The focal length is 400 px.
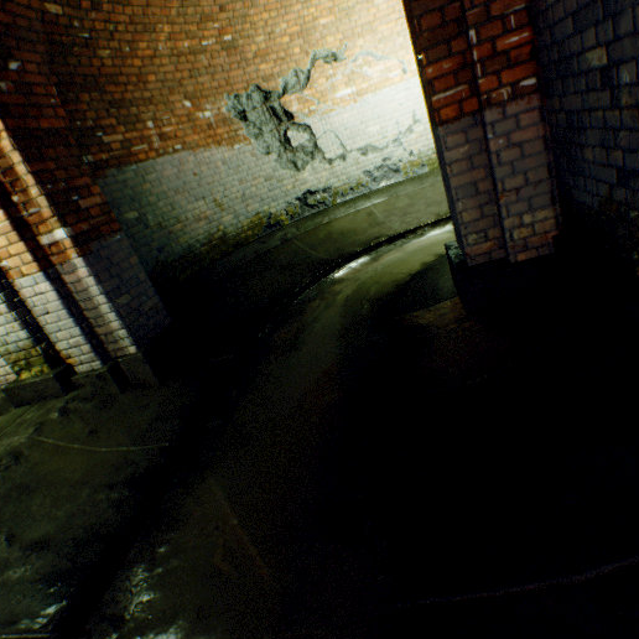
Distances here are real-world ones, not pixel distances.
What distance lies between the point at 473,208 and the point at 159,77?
4980 mm

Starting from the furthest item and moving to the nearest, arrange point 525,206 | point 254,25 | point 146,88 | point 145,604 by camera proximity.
point 254,25 > point 146,88 > point 525,206 > point 145,604

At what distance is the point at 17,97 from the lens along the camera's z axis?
3327 mm

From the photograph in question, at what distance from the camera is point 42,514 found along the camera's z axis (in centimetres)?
288

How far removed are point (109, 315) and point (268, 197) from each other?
155 inches

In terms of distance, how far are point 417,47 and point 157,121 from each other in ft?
14.1

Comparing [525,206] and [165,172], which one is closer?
[525,206]

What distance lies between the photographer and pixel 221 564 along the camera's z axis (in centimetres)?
225

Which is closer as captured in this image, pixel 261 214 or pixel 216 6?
pixel 216 6

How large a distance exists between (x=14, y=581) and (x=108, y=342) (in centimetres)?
205

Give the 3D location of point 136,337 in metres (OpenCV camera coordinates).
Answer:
(-1.77, 0.16, 4.06)

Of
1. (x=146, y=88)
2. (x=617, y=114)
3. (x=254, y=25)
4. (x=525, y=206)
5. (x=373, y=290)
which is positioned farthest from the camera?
(x=254, y=25)

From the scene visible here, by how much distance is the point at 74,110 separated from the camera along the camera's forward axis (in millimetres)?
4617

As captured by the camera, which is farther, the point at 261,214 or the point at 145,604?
the point at 261,214

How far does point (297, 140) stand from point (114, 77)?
2.96 m

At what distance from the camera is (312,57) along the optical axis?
6532 millimetres

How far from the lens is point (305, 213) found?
7.42m

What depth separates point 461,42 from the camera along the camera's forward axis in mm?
2418

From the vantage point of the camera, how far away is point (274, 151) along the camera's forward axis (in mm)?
6894

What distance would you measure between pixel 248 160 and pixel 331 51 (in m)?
2.36

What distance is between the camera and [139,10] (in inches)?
194

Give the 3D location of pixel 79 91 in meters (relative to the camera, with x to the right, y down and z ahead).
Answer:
(-2.75, -2.66, 4.65)

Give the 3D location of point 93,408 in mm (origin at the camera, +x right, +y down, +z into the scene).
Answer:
(-2016, 780, 3796)
